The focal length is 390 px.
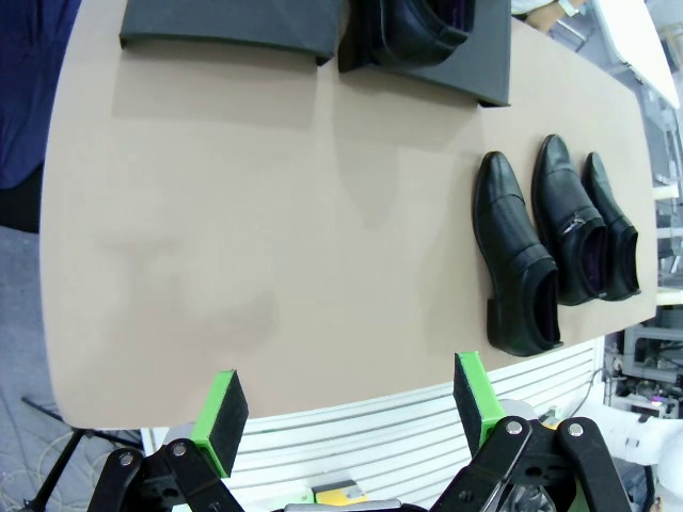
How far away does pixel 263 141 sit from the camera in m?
0.385

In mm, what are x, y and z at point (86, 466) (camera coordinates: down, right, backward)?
(724, -914, -1013)

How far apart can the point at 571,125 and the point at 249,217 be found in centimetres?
60.3

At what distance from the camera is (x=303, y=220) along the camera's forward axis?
0.402m

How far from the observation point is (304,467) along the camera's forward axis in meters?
0.542

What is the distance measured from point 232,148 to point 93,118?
153mm

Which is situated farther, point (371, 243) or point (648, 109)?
point (648, 109)

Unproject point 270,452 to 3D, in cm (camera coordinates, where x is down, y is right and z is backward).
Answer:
(28.4, -11.0, -52.2)

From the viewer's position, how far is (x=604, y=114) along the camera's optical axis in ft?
2.180

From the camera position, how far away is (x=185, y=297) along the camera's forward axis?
35.4cm

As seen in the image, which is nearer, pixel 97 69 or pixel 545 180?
pixel 97 69

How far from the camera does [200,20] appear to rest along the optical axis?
28.9 cm

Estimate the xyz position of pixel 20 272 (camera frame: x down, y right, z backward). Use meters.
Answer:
(0.032, -1.083, -0.966)

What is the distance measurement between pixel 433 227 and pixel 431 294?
0.083 metres

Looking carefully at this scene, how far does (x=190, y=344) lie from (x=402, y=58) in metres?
0.349

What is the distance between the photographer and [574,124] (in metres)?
0.607

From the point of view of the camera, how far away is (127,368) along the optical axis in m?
0.328

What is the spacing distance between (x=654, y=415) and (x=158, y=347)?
2.884 metres

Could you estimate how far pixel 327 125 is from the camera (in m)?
0.413

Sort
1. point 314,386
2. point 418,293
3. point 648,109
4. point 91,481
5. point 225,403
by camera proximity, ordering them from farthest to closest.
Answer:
point 648,109, point 91,481, point 418,293, point 314,386, point 225,403

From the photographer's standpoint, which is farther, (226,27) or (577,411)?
(577,411)

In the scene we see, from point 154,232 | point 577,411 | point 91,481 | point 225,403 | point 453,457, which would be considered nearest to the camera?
point 225,403

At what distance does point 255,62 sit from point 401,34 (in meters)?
0.166
